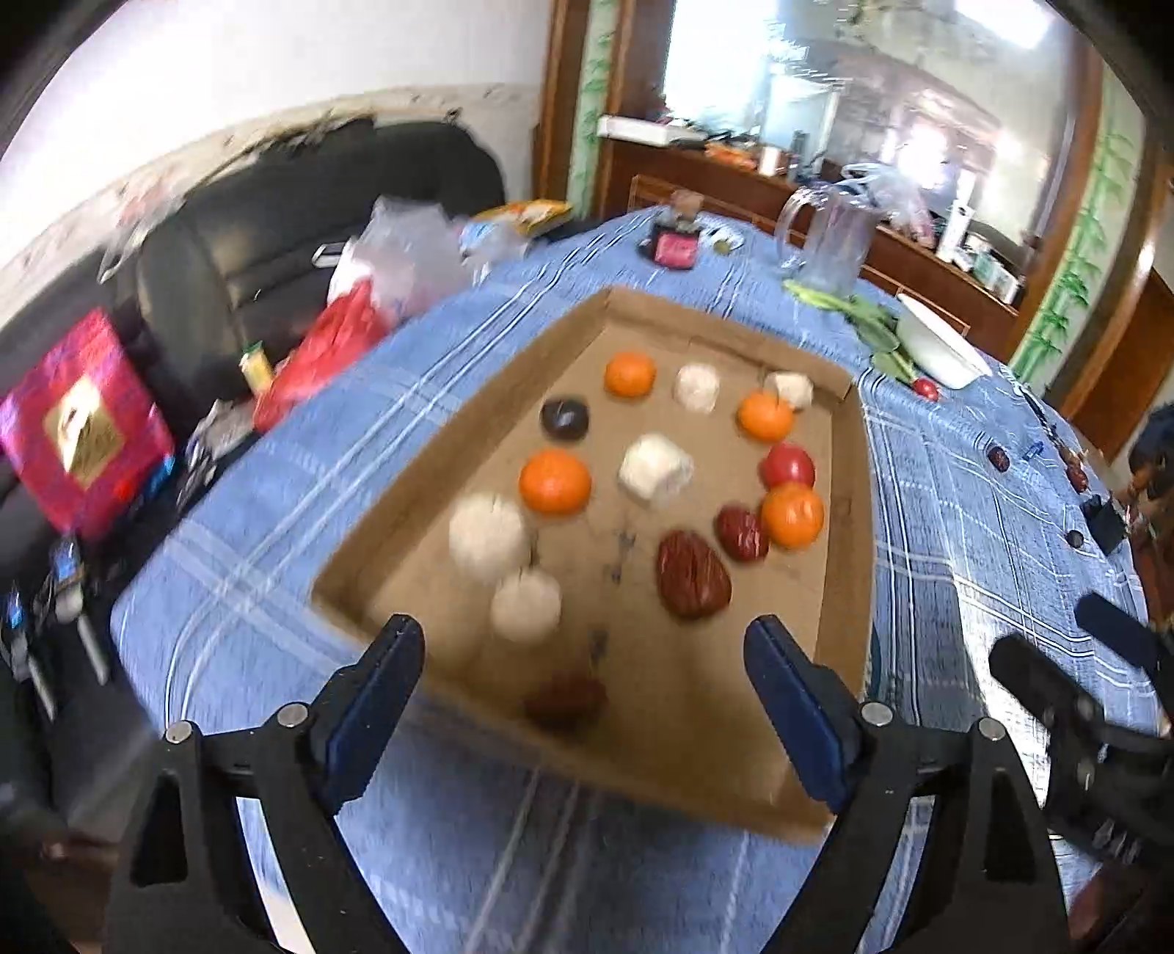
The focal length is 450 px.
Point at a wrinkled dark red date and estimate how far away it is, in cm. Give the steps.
Pixel: (695, 588)
Endpoints: (658, 589), (720, 558)
Size in pixels = sqrt((720 - 658)^2 + (589 - 558)^2) = 69 px
True size: about 2.9 cm
Distance from the camera = focal length * true size / size in pixels = 450 * 2.9 / 69 = 18.9 cm
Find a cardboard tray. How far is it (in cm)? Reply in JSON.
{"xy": [682, 737], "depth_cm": 15.6}
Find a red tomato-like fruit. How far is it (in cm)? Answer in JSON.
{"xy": [789, 465], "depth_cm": 23.0}
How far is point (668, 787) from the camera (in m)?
0.143
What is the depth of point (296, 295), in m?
0.767
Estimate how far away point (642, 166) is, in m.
1.013
